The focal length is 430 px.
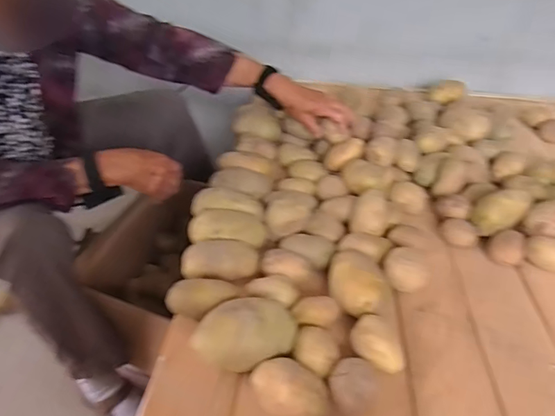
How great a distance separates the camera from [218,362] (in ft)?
1.56

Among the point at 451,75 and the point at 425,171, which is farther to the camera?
the point at 451,75

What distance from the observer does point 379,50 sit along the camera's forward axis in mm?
1162

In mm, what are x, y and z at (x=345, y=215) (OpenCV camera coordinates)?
(111, 13, 713)

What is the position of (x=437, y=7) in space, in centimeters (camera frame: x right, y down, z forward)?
(40.6, -50.7, 110.2)

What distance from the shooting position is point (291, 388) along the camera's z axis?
1.460ft

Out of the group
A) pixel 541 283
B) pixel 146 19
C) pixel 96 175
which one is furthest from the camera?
pixel 146 19

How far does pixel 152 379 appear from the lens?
0.49m

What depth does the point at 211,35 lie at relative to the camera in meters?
1.01

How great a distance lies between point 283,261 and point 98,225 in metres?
0.83

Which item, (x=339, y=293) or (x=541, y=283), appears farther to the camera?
(x=541, y=283)

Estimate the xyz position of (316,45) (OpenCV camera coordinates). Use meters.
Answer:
(0.101, -0.425, 1.137)

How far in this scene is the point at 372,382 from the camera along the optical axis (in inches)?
17.97

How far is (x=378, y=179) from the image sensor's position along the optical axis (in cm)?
73.9

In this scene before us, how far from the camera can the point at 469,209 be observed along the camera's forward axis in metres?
0.72

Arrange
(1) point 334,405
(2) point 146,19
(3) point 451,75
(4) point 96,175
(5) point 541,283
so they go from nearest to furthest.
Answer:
(1) point 334,405 < (5) point 541,283 < (4) point 96,175 < (2) point 146,19 < (3) point 451,75

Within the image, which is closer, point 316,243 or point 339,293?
point 339,293

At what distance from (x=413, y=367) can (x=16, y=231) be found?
0.60 metres

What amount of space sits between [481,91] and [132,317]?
0.99 metres

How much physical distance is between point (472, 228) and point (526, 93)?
1.946 feet

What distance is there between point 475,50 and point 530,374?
87.0cm

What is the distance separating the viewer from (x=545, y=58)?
106.9 cm

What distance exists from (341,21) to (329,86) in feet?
0.53
